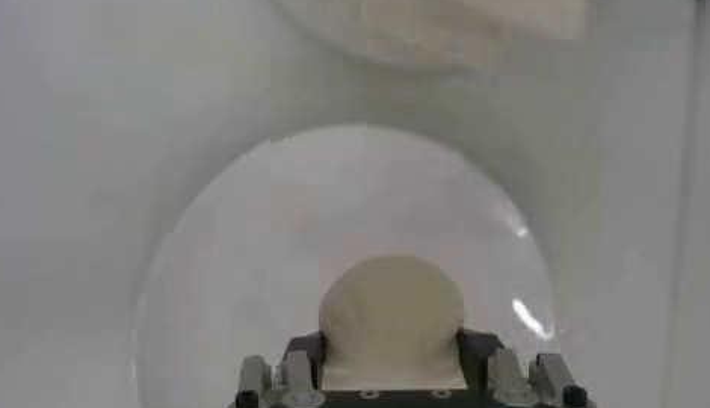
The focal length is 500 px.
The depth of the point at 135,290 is 337mm.
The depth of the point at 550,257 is 424mm.
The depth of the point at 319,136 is 347mm.
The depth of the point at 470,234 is 390mm.
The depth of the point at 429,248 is 387mm.
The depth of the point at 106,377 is 328mm.
